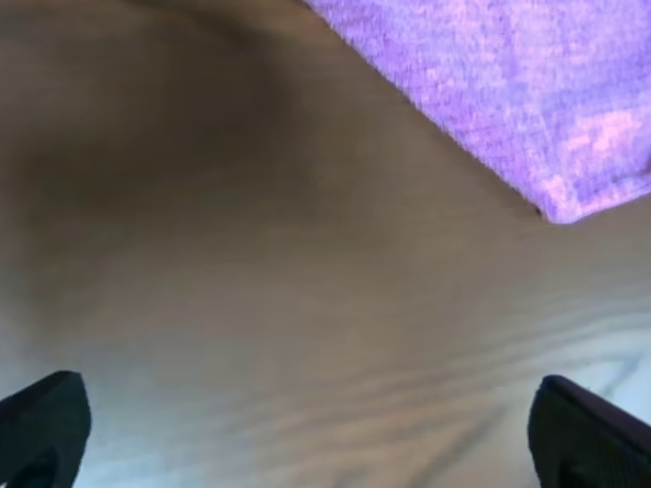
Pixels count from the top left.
| the cloth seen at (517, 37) left/right of gripper | right |
| Wrist camera up/down from the tool axis toward the cloth | up |
| range to the cloth (mm) | 250 |
